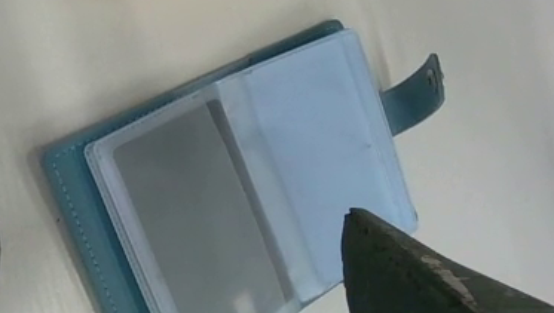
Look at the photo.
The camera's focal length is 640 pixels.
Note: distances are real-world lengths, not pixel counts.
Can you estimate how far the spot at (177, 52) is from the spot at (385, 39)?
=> The distance is about 4.8in.
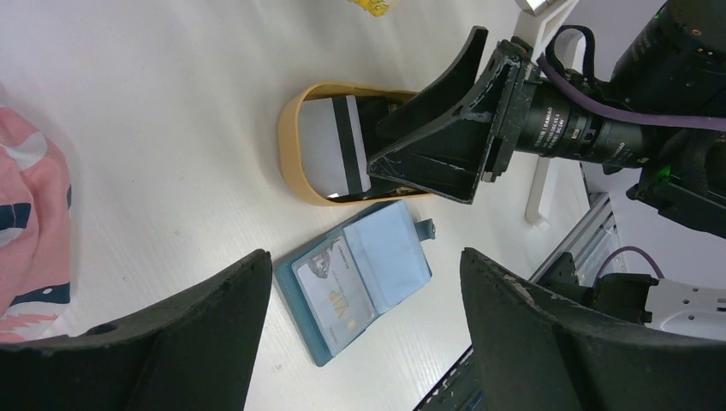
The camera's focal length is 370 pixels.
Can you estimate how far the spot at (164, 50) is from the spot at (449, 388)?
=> The distance is about 17.4in.
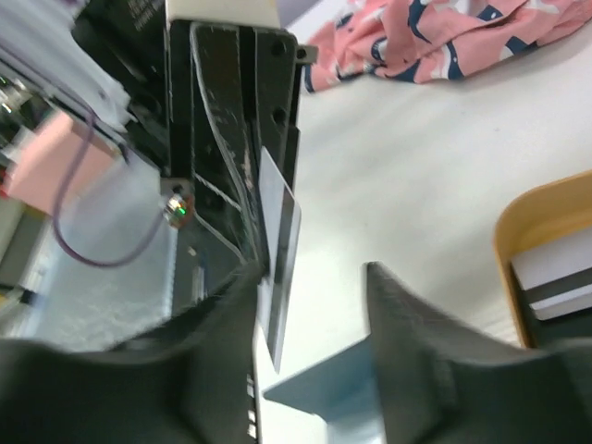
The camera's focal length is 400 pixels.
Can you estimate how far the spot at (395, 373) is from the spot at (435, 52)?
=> The distance is about 14.8in.
